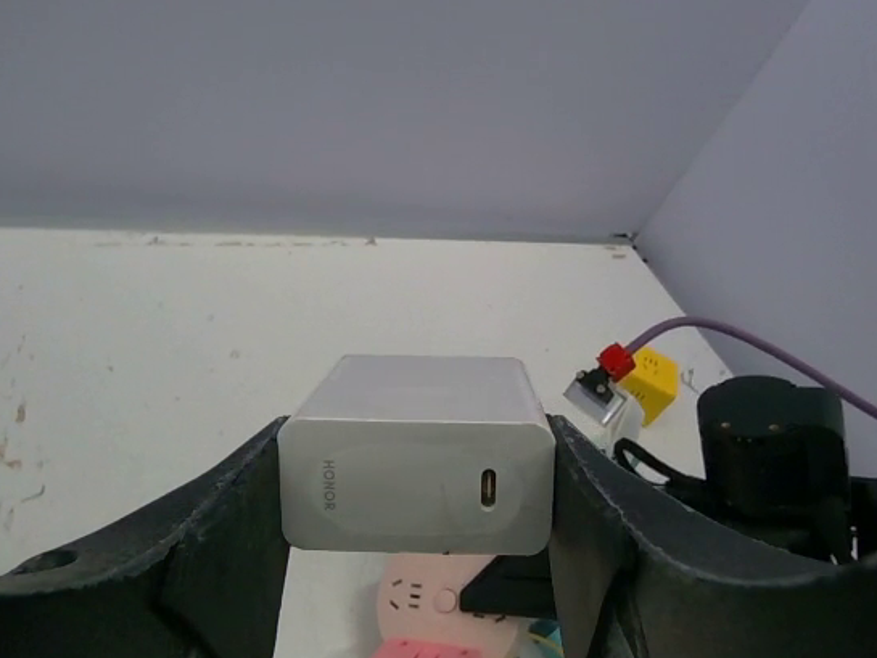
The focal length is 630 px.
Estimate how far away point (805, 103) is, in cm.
80.6
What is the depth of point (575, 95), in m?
0.750
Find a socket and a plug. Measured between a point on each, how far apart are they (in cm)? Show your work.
Socket: at (424, 599), depth ≈ 40.8 cm
Plug: at (417, 456), depth ≈ 12.0 cm
Difference across the image ≈ 15.6 cm
Depth difference = 40.8 - 12.0 = 28.8 cm
Total distance = sqrt(difference across the image^2 + depth difference^2) = sqrt(15.6^2 + 28.8^2) = 32.8 cm
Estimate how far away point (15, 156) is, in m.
0.540
